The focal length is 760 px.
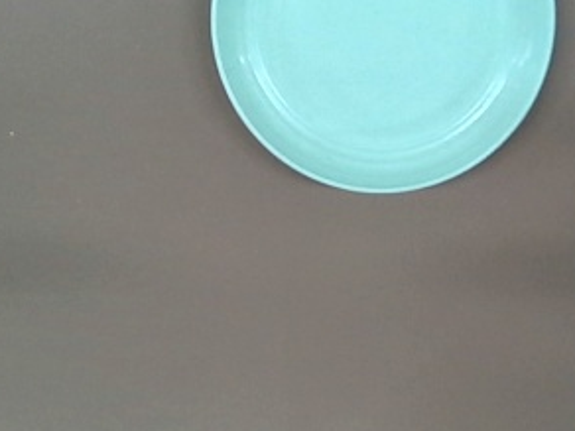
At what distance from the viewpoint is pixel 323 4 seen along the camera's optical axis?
45.8 cm

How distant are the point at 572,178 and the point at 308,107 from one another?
176 millimetres

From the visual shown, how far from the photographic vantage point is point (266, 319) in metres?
0.541

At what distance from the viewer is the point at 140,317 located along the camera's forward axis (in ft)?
1.816

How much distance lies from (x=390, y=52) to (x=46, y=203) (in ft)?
0.830

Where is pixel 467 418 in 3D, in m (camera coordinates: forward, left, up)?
(0.549, -0.133, -0.149)

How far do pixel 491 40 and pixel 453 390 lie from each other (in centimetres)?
25.0

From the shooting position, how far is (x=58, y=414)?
0.592 meters

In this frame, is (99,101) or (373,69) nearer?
(373,69)

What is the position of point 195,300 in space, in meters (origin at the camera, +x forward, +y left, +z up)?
(0.543, 0.063, -0.060)

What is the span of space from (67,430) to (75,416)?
0.049 feet

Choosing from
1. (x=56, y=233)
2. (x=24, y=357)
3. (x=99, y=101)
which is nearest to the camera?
(x=99, y=101)

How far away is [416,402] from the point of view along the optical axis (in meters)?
0.549

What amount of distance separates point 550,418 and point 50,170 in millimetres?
392

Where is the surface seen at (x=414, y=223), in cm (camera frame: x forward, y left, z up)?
(50.2, -8.5, -0.5)

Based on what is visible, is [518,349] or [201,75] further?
[518,349]

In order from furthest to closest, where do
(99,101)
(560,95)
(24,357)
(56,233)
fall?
(24,357) > (56,233) > (99,101) > (560,95)

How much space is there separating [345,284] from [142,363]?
0.163 meters

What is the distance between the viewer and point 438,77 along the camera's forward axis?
1.522 ft

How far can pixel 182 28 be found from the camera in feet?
1.570

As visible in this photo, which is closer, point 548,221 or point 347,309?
point 548,221

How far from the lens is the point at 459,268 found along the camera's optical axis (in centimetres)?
50.9

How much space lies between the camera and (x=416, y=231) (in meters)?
0.504
